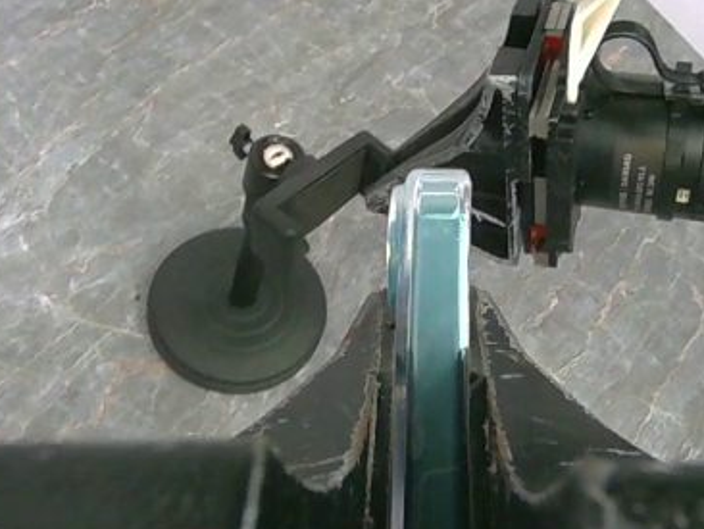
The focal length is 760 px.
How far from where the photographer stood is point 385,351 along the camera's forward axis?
0.370 feet

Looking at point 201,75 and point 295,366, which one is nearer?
point 295,366

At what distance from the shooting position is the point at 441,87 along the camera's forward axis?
639 millimetres

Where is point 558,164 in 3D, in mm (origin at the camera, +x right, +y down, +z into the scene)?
(76, -37, 269)

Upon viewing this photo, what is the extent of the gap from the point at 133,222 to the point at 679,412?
1.363 feet

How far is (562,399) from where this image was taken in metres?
0.091

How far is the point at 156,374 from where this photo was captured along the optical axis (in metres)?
0.477

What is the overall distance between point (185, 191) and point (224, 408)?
0.508 feet

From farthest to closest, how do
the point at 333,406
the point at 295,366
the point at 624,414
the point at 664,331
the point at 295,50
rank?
the point at 295,50
the point at 664,331
the point at 624,414
the point at 295,366
the point at 333,406

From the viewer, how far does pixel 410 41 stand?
2.148 feet

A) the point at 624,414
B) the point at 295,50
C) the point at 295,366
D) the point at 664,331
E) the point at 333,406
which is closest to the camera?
the point at 333,406

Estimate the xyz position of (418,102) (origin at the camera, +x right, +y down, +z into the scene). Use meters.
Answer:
(0.056, -0.135, 0.624)

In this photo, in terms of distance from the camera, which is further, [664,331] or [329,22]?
[329,22]

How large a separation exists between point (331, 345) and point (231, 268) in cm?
8.3

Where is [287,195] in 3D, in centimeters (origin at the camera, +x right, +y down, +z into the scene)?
(-2.7, -3.1, 33.5)

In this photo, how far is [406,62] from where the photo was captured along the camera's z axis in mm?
641

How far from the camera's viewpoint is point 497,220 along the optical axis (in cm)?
32.0

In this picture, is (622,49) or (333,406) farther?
(622,49)

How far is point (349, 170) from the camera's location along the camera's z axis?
13.68 inches

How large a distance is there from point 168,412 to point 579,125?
307mm

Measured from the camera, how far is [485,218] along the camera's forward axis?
326mm

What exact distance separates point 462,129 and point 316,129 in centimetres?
29.6

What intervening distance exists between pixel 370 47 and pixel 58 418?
376 millimetres
